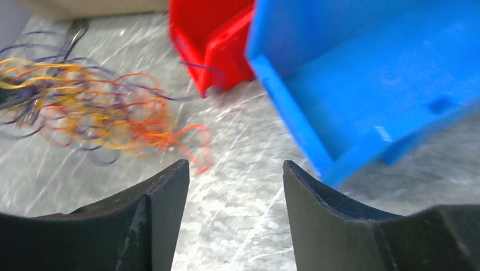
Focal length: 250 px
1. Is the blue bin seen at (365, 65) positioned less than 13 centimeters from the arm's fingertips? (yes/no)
No
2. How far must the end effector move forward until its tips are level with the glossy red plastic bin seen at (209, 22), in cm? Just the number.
24.6
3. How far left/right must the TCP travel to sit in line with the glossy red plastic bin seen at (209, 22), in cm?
left by 4.3
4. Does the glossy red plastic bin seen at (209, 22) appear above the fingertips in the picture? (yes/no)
Yes
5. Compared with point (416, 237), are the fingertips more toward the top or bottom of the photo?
Top
